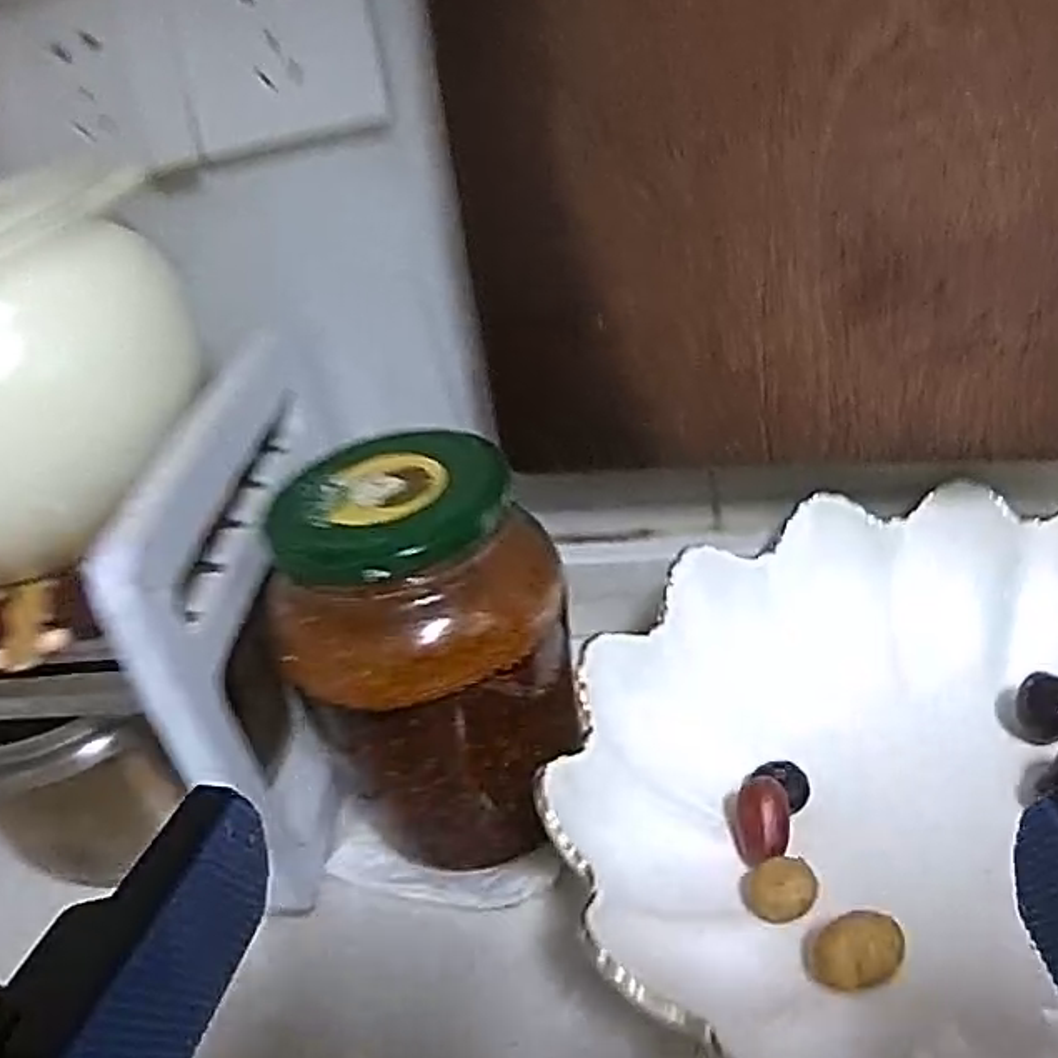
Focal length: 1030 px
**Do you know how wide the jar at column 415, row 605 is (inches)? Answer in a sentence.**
It measures about 3.7 in.

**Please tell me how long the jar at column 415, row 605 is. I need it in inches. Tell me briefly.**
Around 5.9 in long.

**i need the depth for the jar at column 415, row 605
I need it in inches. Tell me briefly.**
Roughly 11.9 in from the viewpoint.

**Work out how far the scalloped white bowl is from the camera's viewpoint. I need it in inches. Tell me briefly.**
15.9 in or so.

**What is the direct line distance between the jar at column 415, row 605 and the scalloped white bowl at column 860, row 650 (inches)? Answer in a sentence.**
They're about 7.4 in apart.

